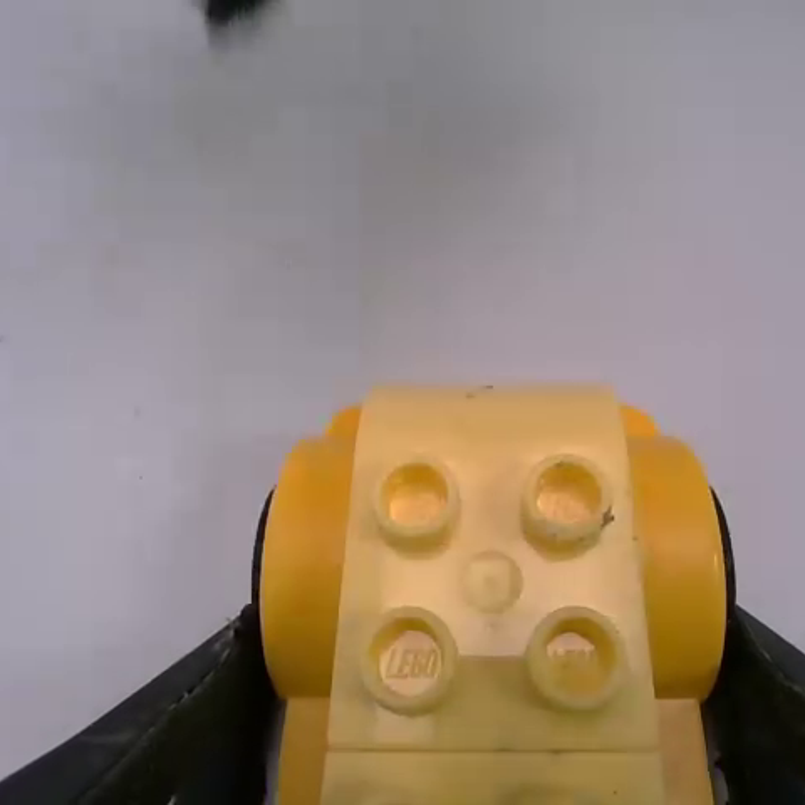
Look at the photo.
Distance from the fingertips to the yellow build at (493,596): 1.2in.
